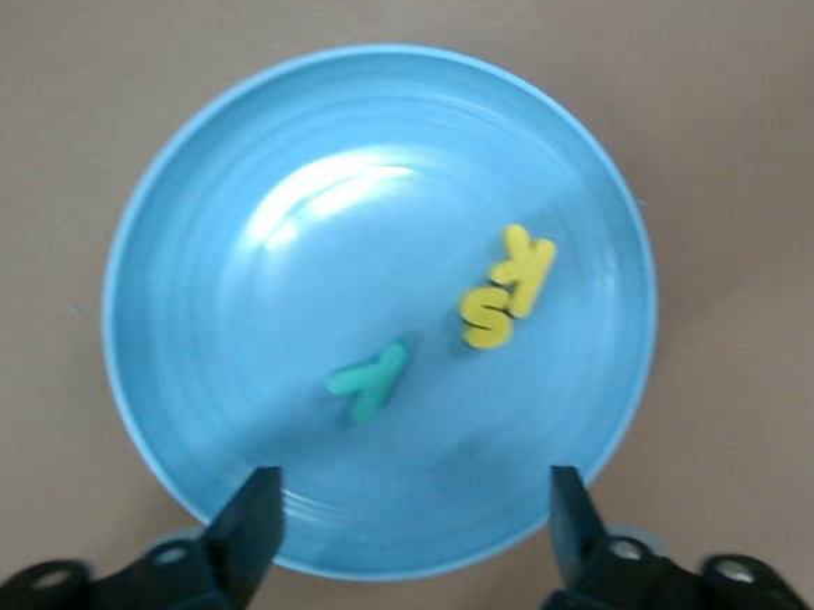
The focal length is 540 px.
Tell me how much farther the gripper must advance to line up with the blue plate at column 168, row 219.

26mm

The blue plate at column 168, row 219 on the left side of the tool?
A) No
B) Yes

B) Yes

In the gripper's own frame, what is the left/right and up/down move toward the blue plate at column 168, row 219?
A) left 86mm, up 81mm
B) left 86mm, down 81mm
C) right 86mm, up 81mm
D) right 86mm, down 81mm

A) left 86mm, up 81mm

